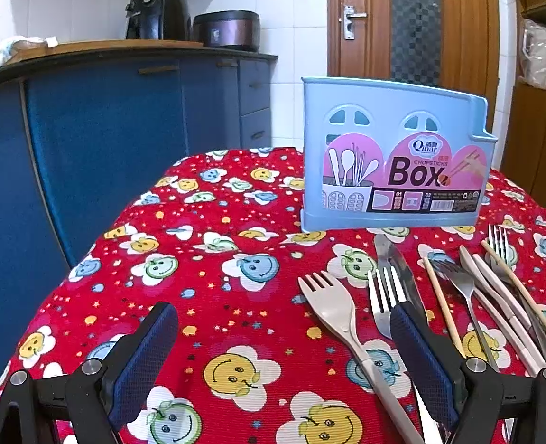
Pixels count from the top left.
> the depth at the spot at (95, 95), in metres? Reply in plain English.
The camera is separated from the spot at (95, 95) by 0.463 m.
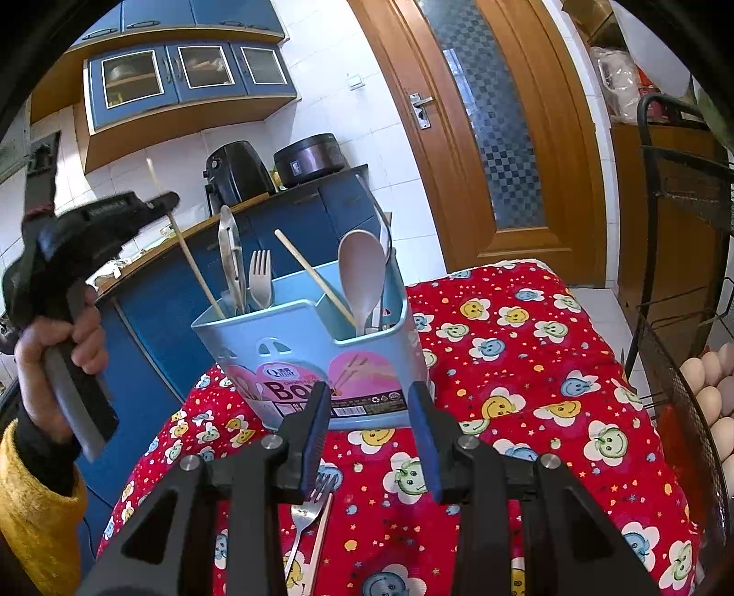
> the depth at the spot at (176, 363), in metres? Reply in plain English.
The camera is separated from the spot at (176, 363) by 0.580 m.
